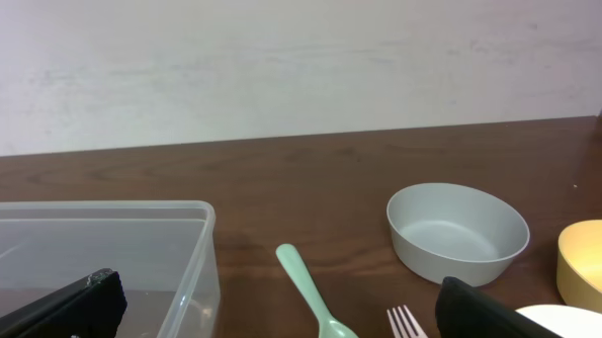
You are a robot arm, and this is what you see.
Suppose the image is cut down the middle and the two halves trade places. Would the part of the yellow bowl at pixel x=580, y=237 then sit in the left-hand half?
Yes
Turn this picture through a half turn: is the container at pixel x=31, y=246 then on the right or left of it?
Right
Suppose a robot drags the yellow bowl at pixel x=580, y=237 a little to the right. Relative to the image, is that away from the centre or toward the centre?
Away from the centre
